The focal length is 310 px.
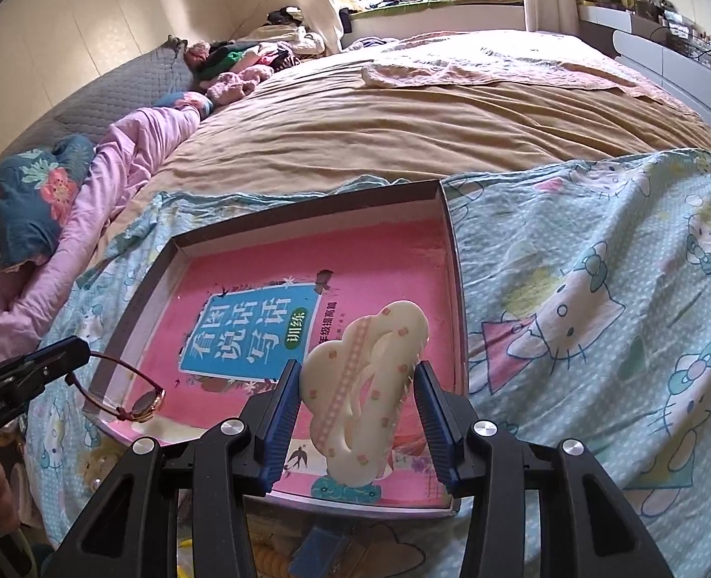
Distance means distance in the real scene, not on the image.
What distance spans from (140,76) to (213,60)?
504 millimetres

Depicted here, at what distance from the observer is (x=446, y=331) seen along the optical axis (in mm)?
185

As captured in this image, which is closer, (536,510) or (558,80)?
(536,510)

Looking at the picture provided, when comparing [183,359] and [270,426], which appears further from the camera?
[183,359]

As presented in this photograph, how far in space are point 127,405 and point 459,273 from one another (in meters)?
0.305

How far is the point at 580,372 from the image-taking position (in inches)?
5.30

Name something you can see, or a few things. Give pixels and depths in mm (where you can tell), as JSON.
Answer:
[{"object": "shallow dark-rimmed box", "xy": [448, 244]}, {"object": "cream cloud-shaped hair clip", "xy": [366, 379], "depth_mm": 105}, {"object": "watch", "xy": [143, 405], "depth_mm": 210}, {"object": "orange spiral tie", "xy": [266, 560]}]

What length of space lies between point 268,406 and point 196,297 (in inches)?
9.44

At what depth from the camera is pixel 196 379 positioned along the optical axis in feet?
0.703

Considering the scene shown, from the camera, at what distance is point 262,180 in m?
0.424

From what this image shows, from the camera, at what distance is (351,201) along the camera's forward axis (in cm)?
25.6

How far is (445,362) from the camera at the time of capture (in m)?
0.173

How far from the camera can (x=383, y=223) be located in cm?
26.3

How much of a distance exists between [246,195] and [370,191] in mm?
217

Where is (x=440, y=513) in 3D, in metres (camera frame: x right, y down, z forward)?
(0.033, 0.087, 0.093)

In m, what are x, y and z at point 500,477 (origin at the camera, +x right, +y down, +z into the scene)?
(0.033, 0.043, 0.055)

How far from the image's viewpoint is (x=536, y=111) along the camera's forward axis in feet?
1.120
